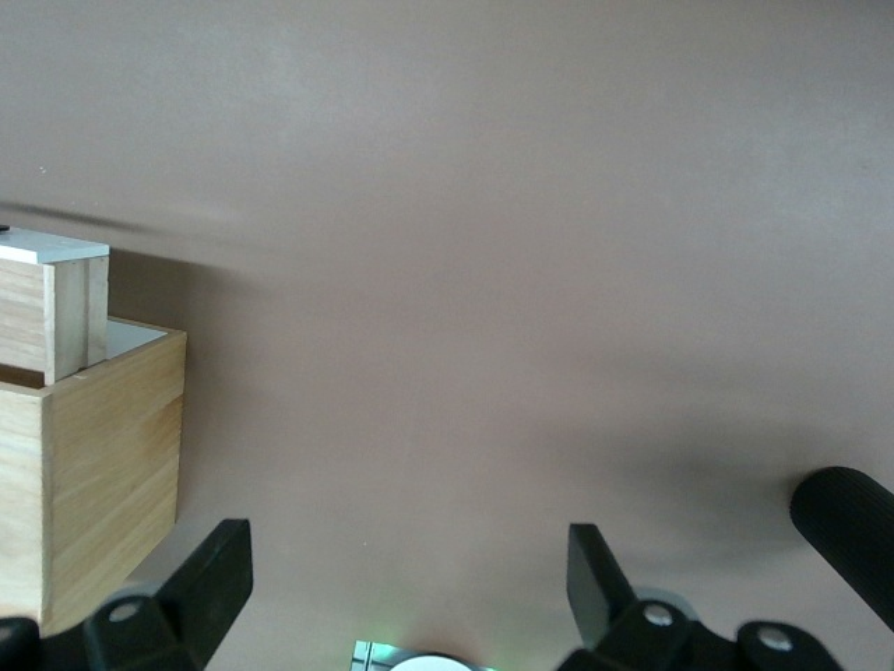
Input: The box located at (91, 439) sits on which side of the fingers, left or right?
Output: To grasp the box located at (91, 439), the jaws have to slide left.
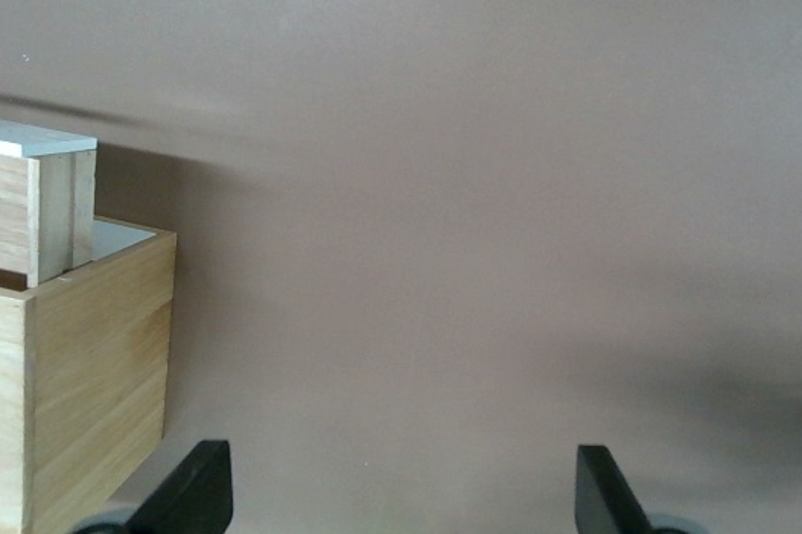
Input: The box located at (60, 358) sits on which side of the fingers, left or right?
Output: To grasp the box located at (60, 358), the jaws have to slide left.
